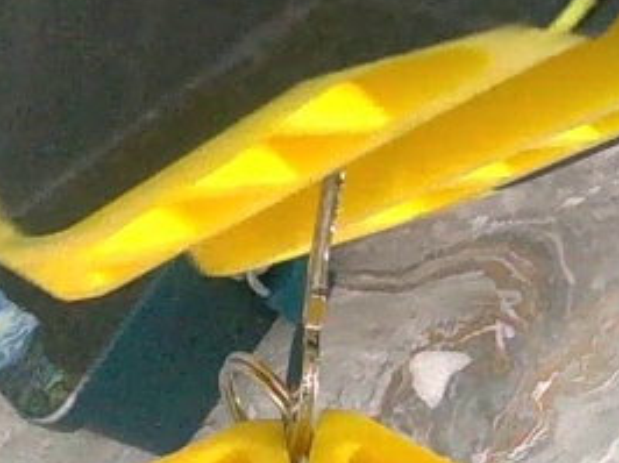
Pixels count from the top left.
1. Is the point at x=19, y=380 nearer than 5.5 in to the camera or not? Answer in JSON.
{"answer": false}
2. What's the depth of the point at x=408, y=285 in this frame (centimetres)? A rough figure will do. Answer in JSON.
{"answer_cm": 34}
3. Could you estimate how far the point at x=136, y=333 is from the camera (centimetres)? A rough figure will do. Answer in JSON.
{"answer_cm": 30}
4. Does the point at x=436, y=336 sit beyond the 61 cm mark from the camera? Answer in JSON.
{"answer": false}
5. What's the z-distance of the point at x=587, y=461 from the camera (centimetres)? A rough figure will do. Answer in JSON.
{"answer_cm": 29}
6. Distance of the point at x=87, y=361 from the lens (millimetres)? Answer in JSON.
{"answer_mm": 297}
